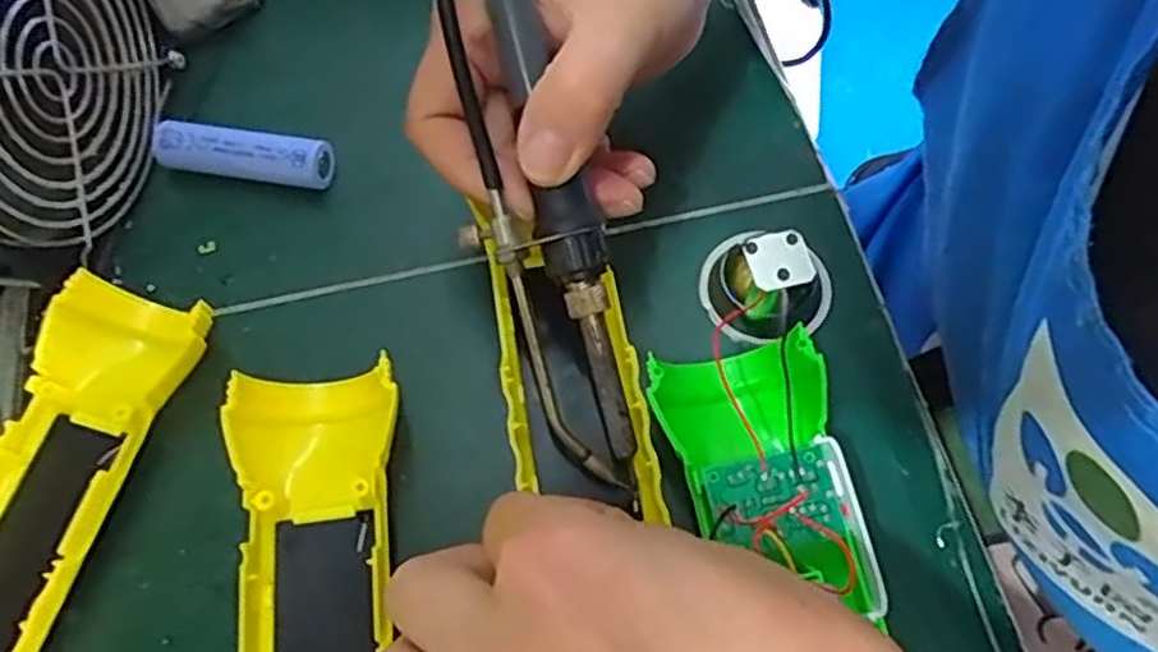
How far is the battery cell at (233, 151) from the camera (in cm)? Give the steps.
Edge pixels: (152, 141), (335, 167)
Actual span ≈ 7.0 cm
Apparent span = √((335 − 152)² + (167 − 141)²) = 185 px
Focal length ≈ 820 px
Distance from the camera = focal length × actual span ÷ apparent span = 820 × 7.0 ÷ 185 = 31.0 cm
